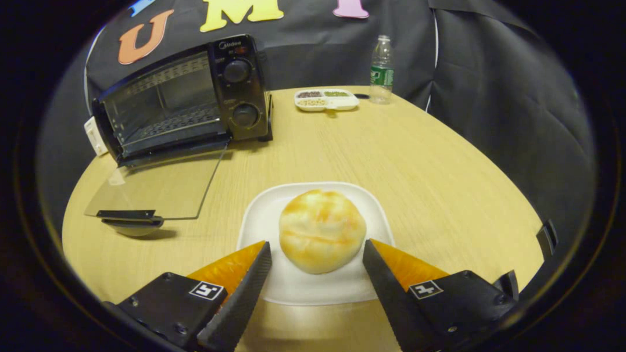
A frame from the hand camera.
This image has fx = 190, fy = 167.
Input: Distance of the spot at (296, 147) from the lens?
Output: 0.288 metres
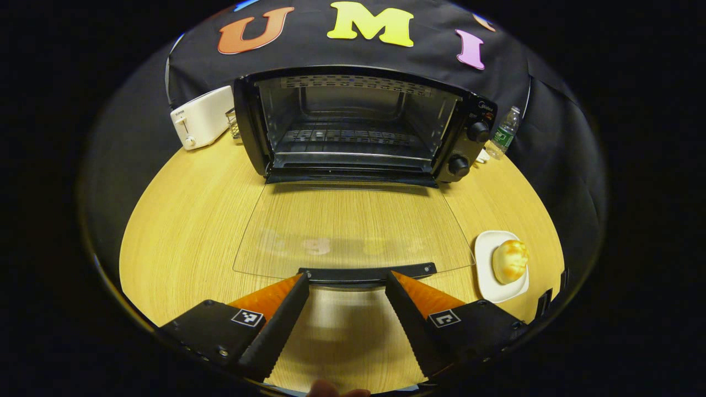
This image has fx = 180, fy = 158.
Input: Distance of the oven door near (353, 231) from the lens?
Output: 0.212 metres
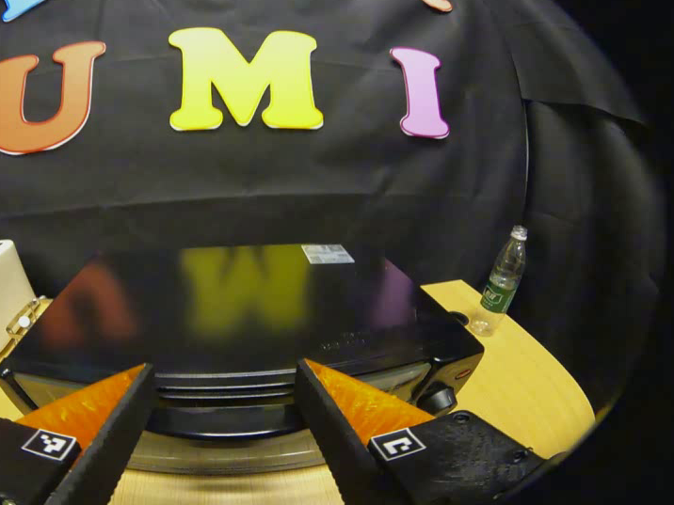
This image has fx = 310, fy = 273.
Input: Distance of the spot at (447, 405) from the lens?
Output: 0.184 metres
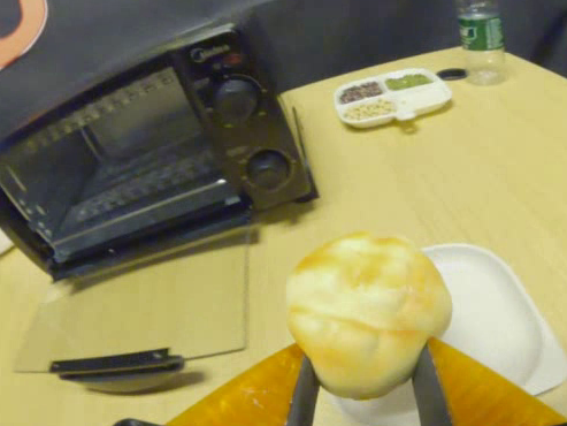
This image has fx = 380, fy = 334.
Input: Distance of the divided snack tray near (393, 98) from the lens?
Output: 0.450 metres
